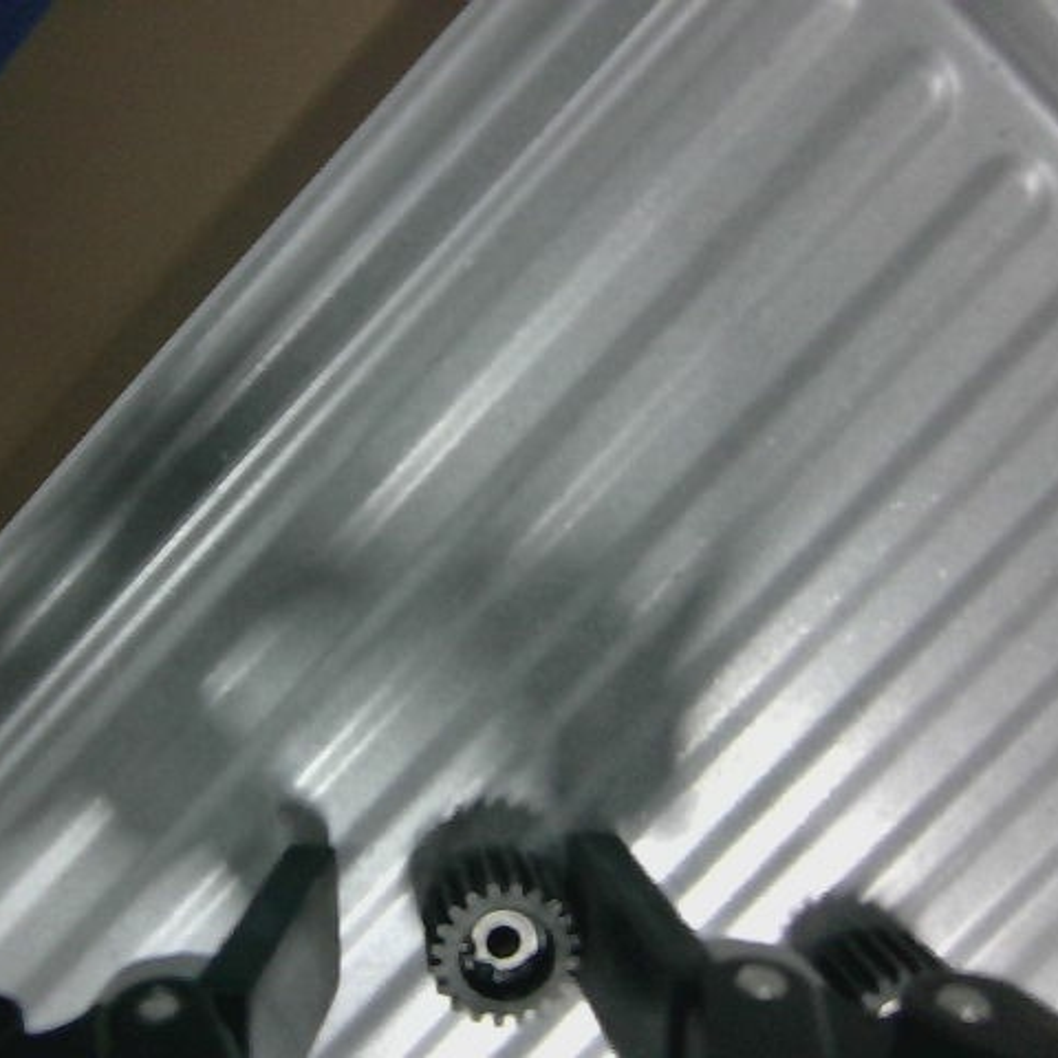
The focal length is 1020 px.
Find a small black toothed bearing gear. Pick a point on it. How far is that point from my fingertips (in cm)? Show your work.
Where the fingertips would meet: at (450, 905), depth ≈ 16.0 cm
Small black toothed bearing gear: at (503, 946), depth ≈ 14.4 cm
Ahead = object depth - fingertip depth = 14.4 - 16.0 = -1.6 cm
Right of the fingertips ≈ 0.6 cm
Down from the fingertips ≈ 0.0 cm
Straight-line distance = sqrt(ahead^2 + right^2 + down^2) = sqrt((-1.6)^2 + 0.6^2 + 0.0^2) = 1.7 cm
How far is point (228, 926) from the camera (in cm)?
14.6
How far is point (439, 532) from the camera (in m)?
0.140
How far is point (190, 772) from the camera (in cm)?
14.3
